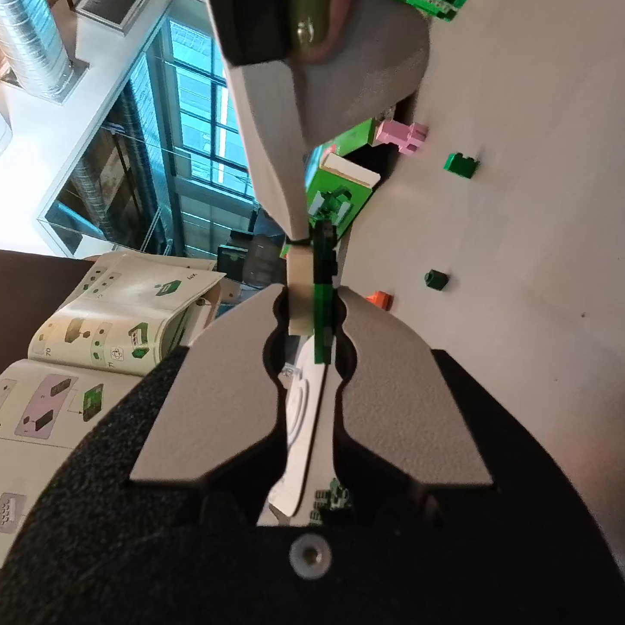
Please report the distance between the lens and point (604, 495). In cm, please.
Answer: Approx. 9.7 centimetres
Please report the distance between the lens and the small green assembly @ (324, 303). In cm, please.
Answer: Approx. 12.1 centimetres
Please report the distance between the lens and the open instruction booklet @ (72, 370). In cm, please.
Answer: Approx. 38.9 centimetres
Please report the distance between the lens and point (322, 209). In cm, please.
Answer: Approx. 48.6 centimetres
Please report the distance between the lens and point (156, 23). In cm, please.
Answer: Approx. 336.0 centimetres
